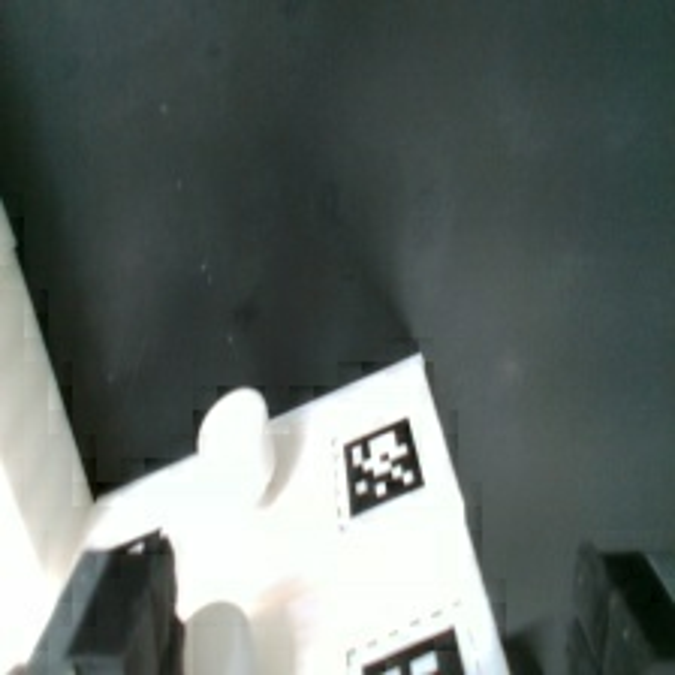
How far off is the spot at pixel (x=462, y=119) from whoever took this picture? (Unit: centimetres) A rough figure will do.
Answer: 14cm, roughly.
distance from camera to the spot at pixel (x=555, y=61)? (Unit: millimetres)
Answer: It's roughly 140mm from the lens.
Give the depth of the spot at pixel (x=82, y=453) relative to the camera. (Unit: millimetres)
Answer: 155mm from the camera.
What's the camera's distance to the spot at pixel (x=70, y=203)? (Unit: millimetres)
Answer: The depth is 137mm.
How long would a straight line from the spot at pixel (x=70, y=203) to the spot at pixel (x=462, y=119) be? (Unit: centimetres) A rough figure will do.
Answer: About 11cm, straight-line.
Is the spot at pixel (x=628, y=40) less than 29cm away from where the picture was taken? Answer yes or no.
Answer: yes
